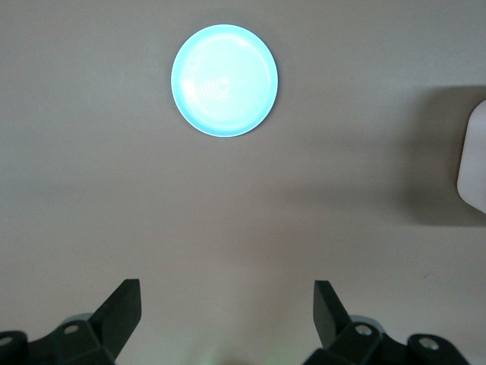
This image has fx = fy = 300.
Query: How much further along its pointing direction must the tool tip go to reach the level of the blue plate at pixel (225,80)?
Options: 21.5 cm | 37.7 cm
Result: 37.7 cm
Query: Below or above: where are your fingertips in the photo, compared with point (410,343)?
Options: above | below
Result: above
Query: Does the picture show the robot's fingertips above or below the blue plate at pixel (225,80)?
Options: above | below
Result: below
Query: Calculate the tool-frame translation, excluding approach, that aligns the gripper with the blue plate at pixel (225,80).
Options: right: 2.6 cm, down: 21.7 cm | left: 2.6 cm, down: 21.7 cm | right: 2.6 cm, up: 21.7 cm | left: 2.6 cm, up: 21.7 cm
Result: left: 2.6 cm, up: 21.7 cm
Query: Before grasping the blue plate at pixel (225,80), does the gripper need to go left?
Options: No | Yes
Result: Yes
